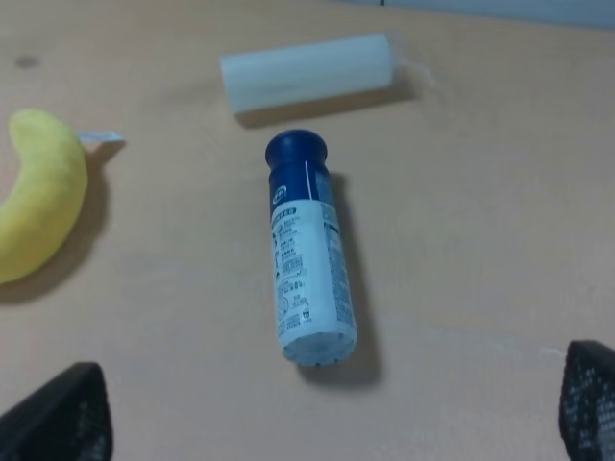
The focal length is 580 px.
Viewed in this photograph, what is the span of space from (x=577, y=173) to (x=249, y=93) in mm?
275

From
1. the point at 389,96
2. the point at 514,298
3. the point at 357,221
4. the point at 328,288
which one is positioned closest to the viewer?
the point at 328,288

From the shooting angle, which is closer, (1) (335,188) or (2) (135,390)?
(2) (135,390)

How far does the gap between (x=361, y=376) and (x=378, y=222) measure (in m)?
0.128

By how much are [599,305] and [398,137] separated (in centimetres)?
20.7

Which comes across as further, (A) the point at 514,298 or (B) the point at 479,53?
(B) the point at 479,53

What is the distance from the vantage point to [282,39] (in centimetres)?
60.0

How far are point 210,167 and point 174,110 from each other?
8.3cm

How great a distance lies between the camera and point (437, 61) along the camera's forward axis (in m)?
0.569

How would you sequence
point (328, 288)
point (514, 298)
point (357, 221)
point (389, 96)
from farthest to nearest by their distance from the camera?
1. point (389, 96)
2. point (357, 221)
3. point (514, 298)
4. point (328, 288)

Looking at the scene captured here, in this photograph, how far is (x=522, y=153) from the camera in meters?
0.489

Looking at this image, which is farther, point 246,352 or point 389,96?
point 389,96

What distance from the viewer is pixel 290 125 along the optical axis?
52.1 cm

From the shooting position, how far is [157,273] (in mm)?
425

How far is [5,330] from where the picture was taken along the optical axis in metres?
0.401

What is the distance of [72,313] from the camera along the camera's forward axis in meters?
0.407

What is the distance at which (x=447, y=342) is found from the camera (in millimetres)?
383

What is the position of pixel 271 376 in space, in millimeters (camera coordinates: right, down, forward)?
(-24, 92, 372)

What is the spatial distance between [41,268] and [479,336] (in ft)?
1.028

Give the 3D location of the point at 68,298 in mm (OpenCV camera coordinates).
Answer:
(-170, 47, 415)

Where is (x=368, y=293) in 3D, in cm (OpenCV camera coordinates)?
(4.1, 4.3, 40.9)

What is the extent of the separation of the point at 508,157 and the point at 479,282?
13.2cm

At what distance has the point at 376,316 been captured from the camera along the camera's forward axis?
39.7 centimetres
